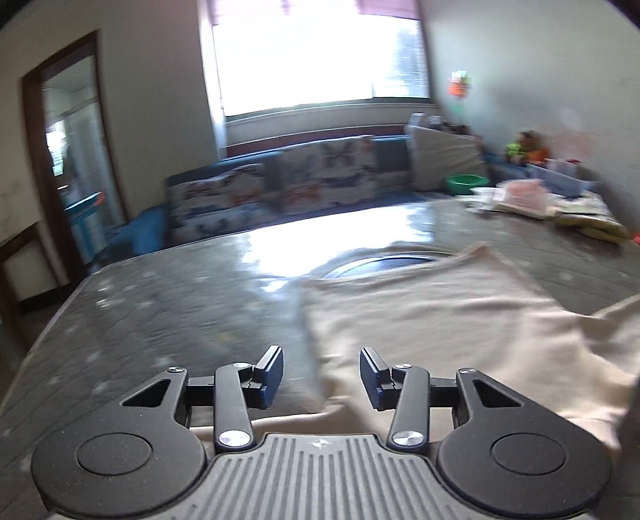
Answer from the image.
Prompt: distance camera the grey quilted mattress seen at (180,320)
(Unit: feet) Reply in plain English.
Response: Roughly 1.2 ft from the viewpoint.

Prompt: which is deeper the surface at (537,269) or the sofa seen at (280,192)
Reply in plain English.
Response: The sofa seen at (280,192) is farther.

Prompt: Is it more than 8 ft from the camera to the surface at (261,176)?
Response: no

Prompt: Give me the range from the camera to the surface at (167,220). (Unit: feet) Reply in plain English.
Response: Close to 5.3 ft.

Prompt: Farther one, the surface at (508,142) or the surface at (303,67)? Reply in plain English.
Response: I think the surface at (303,67).

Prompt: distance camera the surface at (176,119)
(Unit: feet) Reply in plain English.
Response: Roughly 5.3 ft from the viewpoint.

